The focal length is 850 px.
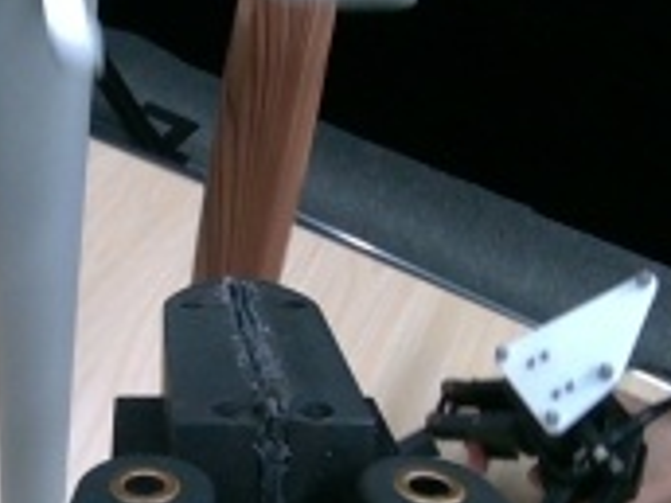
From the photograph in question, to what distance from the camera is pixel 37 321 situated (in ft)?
0.563

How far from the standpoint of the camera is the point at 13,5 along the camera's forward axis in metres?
0.126

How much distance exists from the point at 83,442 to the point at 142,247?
184 millimetres

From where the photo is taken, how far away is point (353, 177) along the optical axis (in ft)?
5.969

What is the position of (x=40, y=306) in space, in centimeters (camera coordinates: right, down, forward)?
(-6.1, 1.1, 16.9)

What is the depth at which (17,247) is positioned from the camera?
0.515 ft

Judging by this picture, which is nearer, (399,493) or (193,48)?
(399,493)

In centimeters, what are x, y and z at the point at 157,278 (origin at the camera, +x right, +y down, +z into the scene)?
(-13.4, 2.0, 63.0)

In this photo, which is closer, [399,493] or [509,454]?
[399,493]

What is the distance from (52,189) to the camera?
0.150m

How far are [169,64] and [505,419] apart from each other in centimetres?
178.2

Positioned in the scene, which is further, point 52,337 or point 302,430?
point 52,337

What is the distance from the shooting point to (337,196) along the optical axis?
1.760m

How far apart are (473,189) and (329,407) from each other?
182.8 centimetres

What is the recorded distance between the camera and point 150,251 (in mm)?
648

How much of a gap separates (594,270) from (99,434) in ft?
4.637

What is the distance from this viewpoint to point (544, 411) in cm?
42.4
